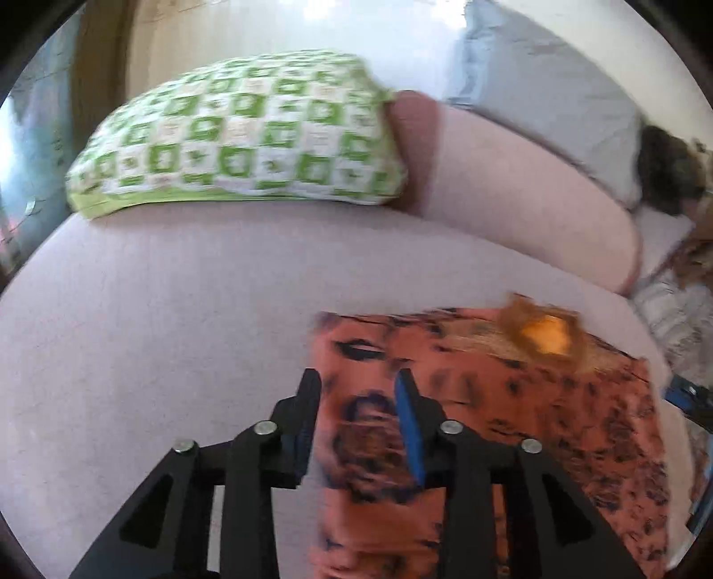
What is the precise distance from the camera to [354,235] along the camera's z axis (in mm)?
295

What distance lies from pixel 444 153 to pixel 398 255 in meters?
0.191

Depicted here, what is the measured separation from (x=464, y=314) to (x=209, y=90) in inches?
13.14

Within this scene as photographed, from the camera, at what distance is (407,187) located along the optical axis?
359mm

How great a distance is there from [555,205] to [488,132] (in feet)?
0.559

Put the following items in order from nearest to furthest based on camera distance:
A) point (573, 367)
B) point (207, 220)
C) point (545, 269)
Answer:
point (573, 367) → point (207, 220) → point (545, 269)

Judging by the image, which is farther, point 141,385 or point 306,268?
point 306,268

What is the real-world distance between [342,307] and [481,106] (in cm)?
47.4

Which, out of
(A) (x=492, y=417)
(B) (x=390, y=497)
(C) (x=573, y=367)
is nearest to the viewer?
(B) (x=390, y=497)

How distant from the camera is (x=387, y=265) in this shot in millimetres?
271

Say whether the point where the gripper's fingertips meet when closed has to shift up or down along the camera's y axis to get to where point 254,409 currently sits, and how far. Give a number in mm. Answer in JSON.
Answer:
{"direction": "down", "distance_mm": 28}

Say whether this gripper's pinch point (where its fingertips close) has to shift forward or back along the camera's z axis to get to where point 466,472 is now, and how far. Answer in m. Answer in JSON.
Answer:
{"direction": "back", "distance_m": 0.078}

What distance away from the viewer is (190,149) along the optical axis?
216 mm

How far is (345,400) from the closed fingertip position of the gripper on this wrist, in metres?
0.023

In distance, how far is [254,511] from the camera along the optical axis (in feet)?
0.142

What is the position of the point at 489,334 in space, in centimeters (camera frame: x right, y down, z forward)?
(10.7, 2.5, 20.1)

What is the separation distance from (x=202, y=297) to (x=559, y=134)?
676 millimetres

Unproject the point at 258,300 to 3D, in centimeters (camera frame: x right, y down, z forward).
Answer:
(-7.5, -0.2, 20.4)

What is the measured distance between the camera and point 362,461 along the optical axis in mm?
123

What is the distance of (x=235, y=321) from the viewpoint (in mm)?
185

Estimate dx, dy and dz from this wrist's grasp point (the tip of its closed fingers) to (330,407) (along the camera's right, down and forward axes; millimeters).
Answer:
(-13, 21, 9)

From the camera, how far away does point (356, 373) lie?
15.5cm

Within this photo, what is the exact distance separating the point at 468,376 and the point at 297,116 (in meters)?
0.287

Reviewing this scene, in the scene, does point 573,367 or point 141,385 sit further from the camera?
point 573,367

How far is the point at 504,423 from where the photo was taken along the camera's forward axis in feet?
0.459

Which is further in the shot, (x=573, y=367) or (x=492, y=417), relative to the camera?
(x=573, y=367)

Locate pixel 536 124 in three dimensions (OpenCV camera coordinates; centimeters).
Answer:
(36.5, -35.9, 37.4)
